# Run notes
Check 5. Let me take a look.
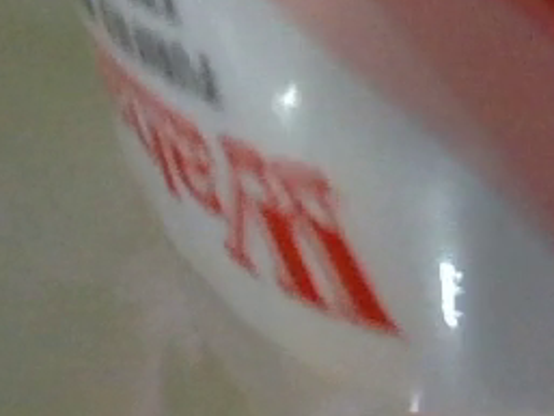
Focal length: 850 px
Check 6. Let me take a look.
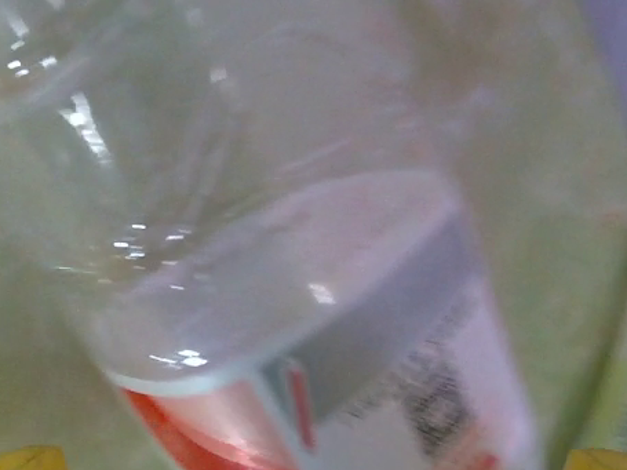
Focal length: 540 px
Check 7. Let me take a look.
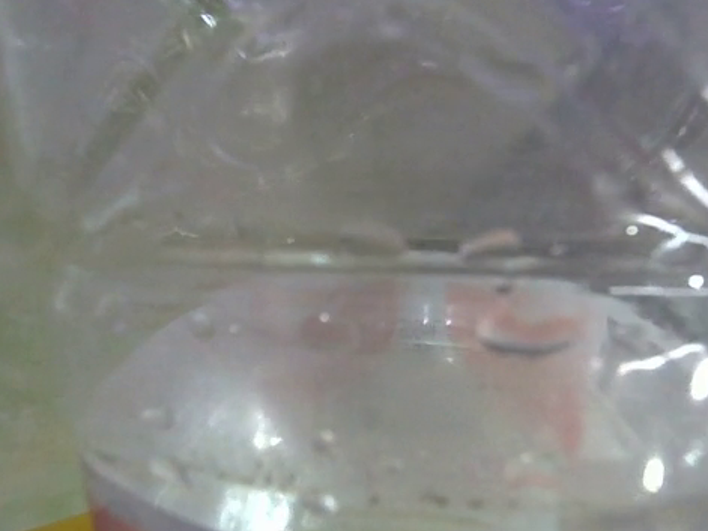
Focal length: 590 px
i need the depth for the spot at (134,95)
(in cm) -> 33.8 centimeters
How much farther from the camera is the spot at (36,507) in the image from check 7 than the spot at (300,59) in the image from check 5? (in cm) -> 16.6 centimeters
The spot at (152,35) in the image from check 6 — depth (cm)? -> 11.5 centimeters
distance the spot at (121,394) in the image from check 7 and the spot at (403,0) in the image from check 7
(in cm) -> 25.0 centimeters
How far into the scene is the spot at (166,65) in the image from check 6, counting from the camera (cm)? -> 11.7 centimeters
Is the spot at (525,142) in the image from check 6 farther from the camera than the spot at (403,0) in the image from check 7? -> no
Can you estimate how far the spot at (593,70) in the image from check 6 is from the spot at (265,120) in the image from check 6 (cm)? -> 14.1 centimeters
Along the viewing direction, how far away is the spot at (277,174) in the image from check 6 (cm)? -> 13.3 centimeters
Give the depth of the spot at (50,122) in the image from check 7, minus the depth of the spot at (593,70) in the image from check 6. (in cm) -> 11.5 centimeters
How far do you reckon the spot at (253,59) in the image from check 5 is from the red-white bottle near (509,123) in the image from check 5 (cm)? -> 2.5 centimeters
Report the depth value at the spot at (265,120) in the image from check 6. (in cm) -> 13.1 centimeters
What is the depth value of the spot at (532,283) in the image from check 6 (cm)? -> 19.0 centimeters
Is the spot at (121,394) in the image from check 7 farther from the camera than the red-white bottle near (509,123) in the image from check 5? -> yes
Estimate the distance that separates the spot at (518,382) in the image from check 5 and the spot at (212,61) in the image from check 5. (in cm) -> 4.5 centimeters
